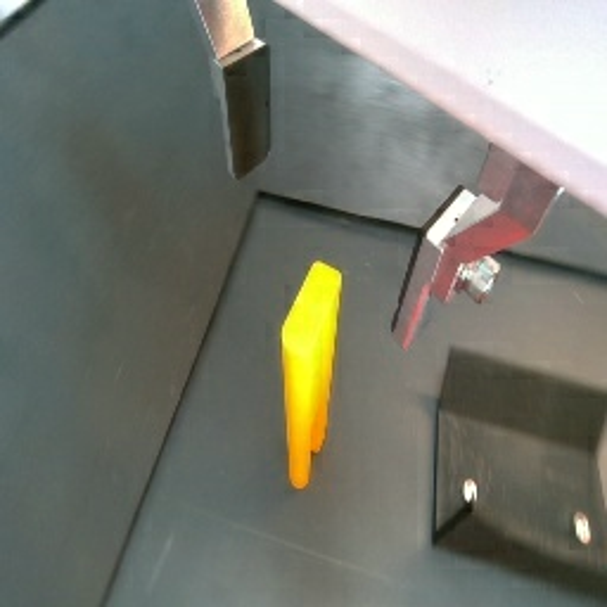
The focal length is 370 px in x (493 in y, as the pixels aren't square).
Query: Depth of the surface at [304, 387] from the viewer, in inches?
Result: Approx. 7.0 inches.
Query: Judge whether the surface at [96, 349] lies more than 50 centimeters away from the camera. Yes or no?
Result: No.
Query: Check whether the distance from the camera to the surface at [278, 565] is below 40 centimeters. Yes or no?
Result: Yes.
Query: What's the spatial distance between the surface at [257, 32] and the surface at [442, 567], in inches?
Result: Approx. 16.1 inches.
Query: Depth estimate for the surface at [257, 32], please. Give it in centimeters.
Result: Approx. 39.6 centimeters.
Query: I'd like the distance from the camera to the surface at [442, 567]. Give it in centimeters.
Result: Approx. 25.5 centimeters.
